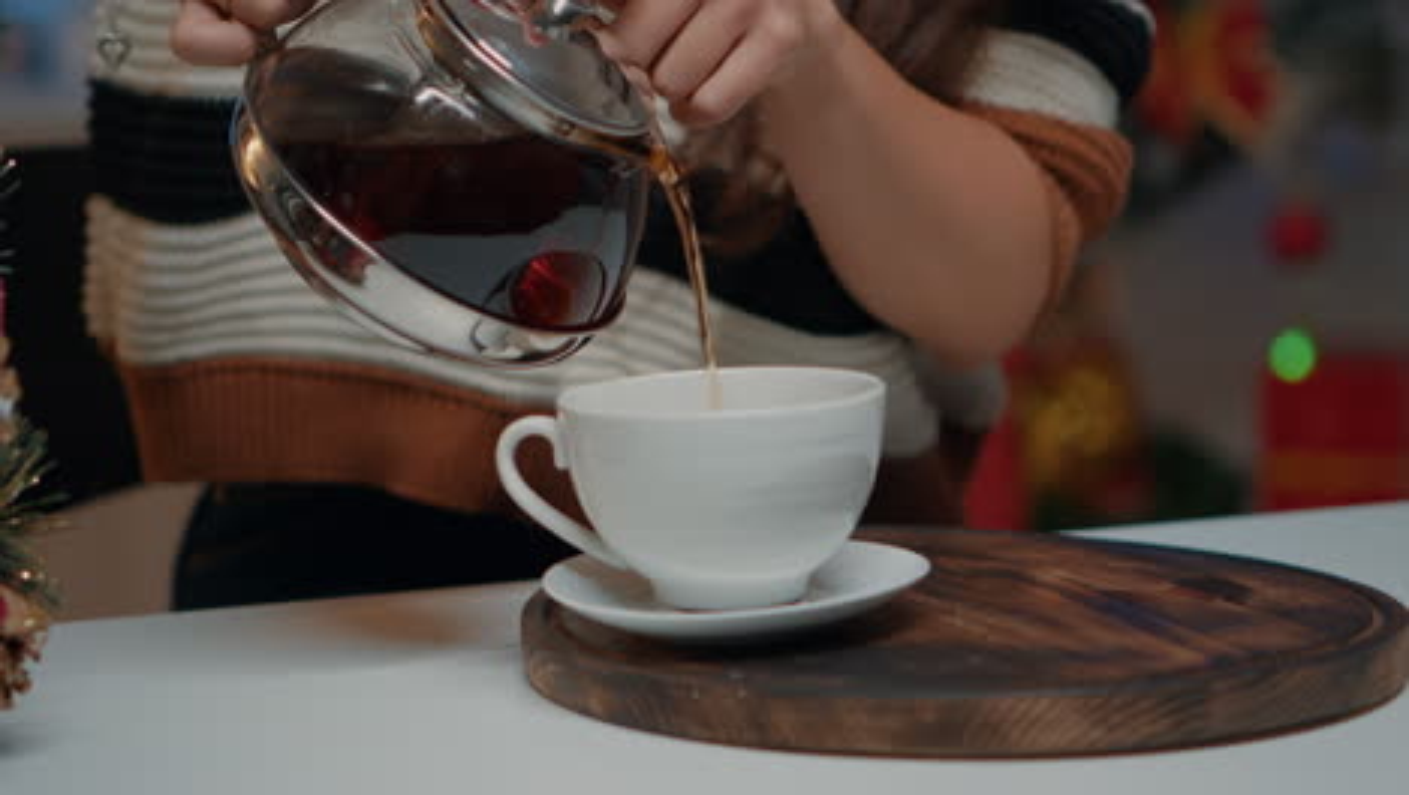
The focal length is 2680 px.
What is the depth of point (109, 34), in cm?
133.1
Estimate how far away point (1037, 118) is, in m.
1.336
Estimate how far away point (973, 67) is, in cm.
134.6
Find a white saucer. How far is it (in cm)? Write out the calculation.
Location: (672, 624)
Edge pixels: (555, 600), (928, 570)
Size in pixels = √((928 - 555)² + (600 - 570)²) = 374 px
Physical size ≈ 14.4 cm
Distance from the camera = focal length × physical size / size in pixels = 2680 × 14.4 / 374 = 103.2 cm
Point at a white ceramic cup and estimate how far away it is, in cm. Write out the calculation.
Location: (712, 477)
Edge pixels: (504, 486), (874, 471)
Size in pixels = √((874 - 504)² + (486 - 471)²) = 370 px
Physical size ≈ 13.5 cm
Distance from the camera = focal length × physical size / size in pixels = 2680 × 13.5 / 370 = 97.8 cm
